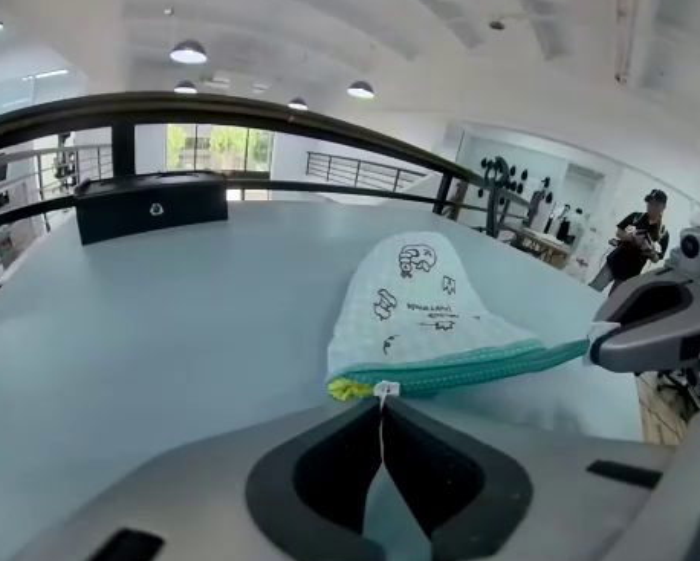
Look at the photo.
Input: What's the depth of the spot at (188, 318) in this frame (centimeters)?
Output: I'd estimate 18.2 cm.
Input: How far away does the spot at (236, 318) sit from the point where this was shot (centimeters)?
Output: It's roughly 19.3 cm from the lens.
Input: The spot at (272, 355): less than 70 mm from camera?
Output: Nope.
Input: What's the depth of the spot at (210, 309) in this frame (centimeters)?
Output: Depth: 19.7 cm.
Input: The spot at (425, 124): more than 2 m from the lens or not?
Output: Yep.
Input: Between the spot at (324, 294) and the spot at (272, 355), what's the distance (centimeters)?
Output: I get 9.9 cm.
